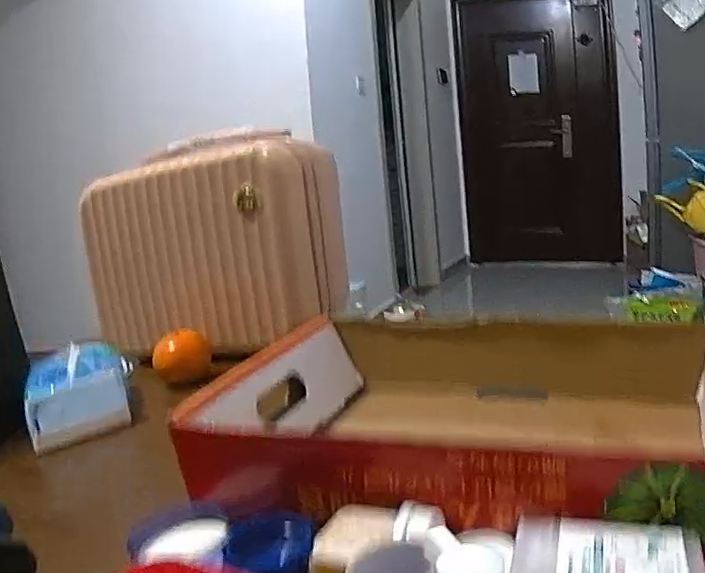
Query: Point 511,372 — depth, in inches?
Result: 20.3 in
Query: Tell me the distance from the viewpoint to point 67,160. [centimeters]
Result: 357.0 cm
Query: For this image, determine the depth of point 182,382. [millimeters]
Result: 682 mm
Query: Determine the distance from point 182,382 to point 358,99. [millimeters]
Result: 2932 mm
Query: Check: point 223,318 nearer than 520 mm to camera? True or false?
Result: false
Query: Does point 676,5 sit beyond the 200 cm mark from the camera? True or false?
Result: true
